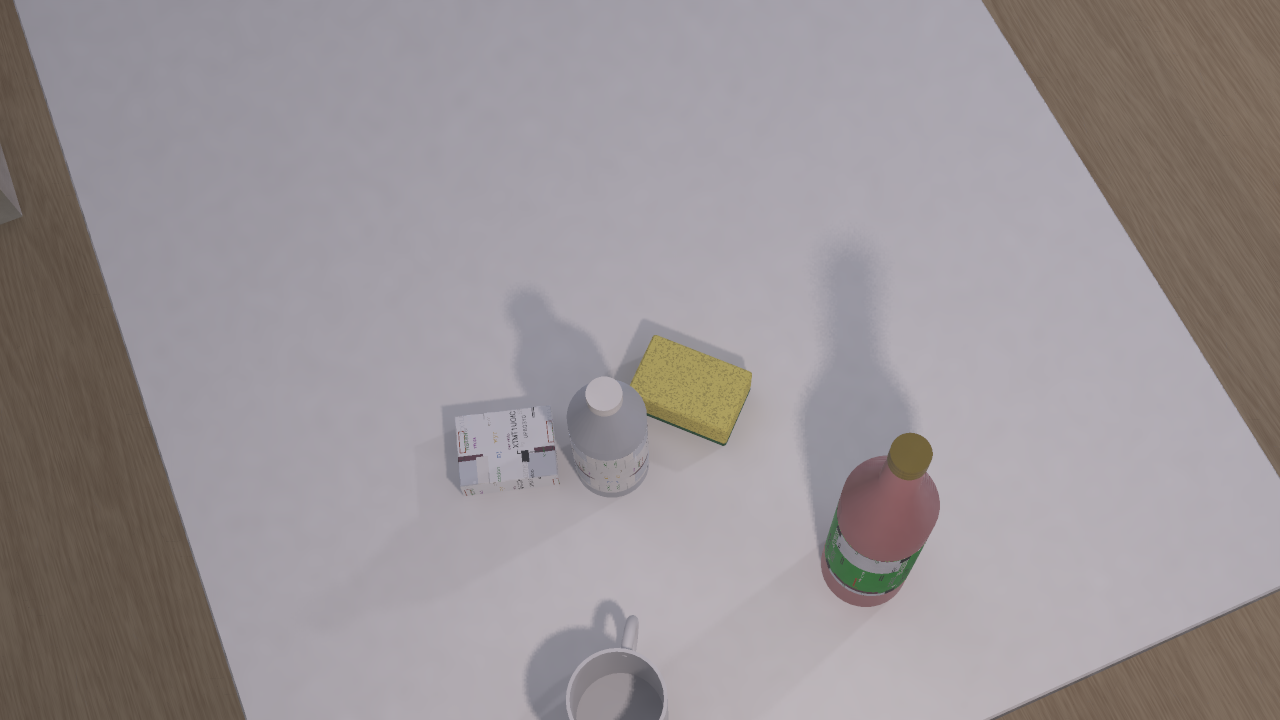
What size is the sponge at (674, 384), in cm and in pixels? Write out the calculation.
Actual size ≈ 10.1 cm
Opposite edges: (637, 369), (740, 410)
Apparent size = √((740 − 637)² + (410 − 369)²) = 111 px
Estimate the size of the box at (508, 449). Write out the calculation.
Actual size ≈ 8.8 cm
Opposite edges: (458, 456), (555, 444)
Apparent size = √((555 − 458)² + (456 − 444)²) = 98 px
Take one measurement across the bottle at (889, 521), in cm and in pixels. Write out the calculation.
Actual size ≈ 7.2 cm
Opposite edges: (840, 497), (926, 540)
Apparent size = √((926 − 840)² + (540 − 497)²) = 96 px
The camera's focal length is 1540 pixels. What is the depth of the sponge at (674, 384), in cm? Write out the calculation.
Distance from the camera = focal length × actual size / apparent size = 1540 × 10.1 / 111 = 140.1 cm
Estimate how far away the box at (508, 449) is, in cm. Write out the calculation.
Distance from the camera = focal length × actual size / apparent size = 1540 × 8.8 / 98 = 138.3 cm
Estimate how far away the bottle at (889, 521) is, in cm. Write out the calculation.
Distance from the camera = focal length × actual size / apparent size = 1540 × 7.2 / 96 = 115.5 cm
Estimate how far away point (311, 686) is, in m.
1.331
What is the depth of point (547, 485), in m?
1.394
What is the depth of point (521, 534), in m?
1.379
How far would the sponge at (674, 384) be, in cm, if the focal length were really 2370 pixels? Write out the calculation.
Distance from the camera = focal length × actual size / apparent size = 2370 × 10.1 / 111 = 215.6 cm
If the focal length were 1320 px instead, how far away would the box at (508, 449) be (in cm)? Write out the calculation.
Distance from the camera = focal length × actual size / apparent size = 1320 × 8.8 / 98 = 118.5 cm
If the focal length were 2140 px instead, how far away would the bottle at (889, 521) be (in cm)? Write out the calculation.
Distance from the camera = focal length × actual size / apparent size = 2140 × 7.2 / 96 = 160.5 cm
